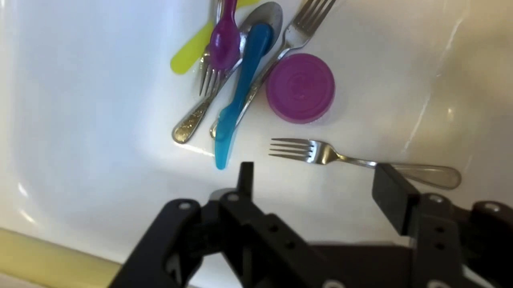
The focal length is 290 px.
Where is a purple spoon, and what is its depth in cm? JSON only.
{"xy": [224, 46], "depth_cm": 32.1}
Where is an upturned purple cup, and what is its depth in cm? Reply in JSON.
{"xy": [300, 88], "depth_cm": 25.2}
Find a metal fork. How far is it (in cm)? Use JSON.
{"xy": [320, 153], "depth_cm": 33.6}
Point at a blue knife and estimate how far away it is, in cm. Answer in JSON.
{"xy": [241, 94], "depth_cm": 33.7}
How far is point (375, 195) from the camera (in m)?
0.16
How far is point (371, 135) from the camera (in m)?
0.33
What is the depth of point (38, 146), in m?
0.24
